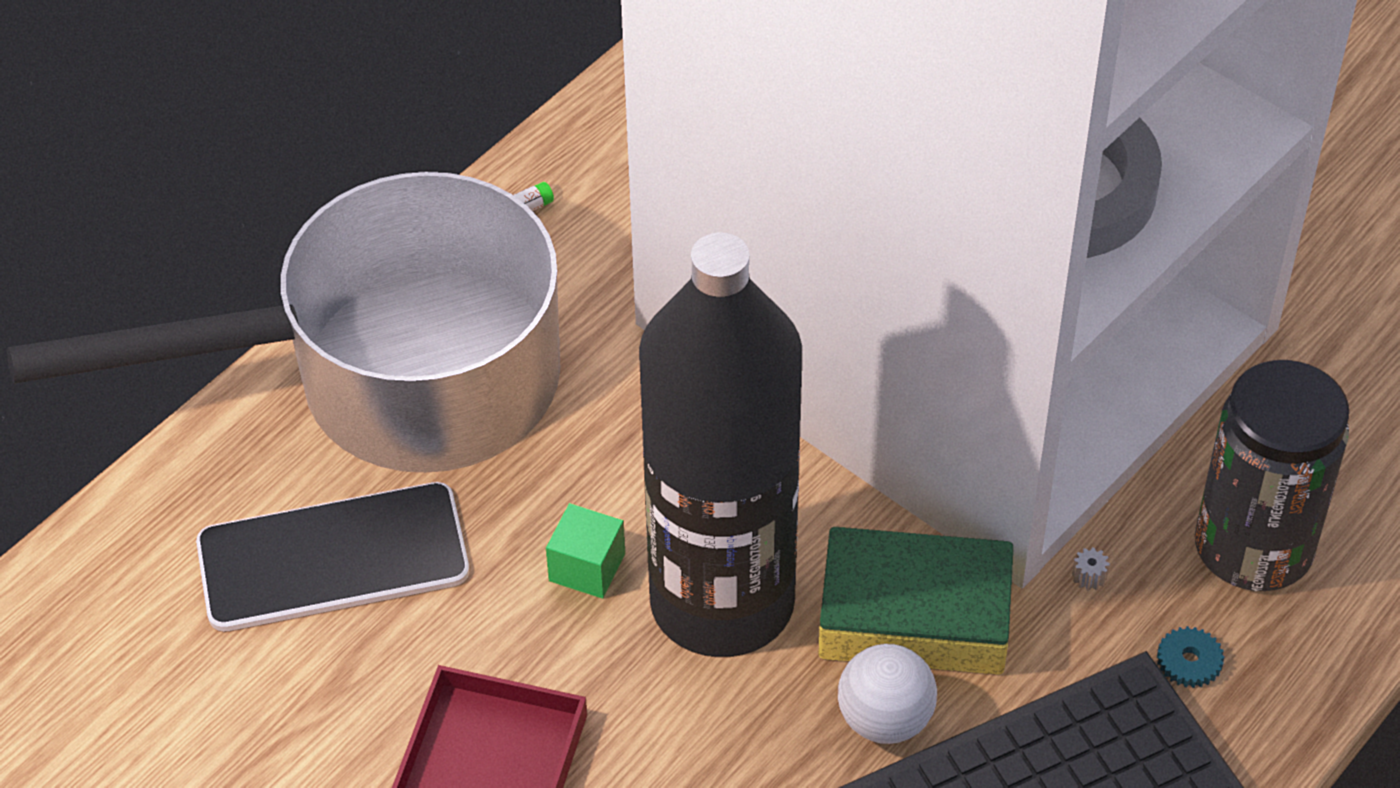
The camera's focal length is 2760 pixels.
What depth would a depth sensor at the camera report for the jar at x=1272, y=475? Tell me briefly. Close to 1.57 m.
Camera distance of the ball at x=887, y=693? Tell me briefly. About 1.56 m from the camera.
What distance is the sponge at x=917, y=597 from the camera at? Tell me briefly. Close to 1.61 m.
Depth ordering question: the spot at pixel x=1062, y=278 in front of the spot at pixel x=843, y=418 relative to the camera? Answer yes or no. yes
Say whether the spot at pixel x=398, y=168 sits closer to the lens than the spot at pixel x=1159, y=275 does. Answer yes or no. no
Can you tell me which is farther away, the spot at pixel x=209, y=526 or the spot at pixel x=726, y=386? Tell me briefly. The spot at pixel x=209, y=526 lies farther out.
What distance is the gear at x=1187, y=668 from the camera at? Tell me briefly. It's about 1.62 m away.
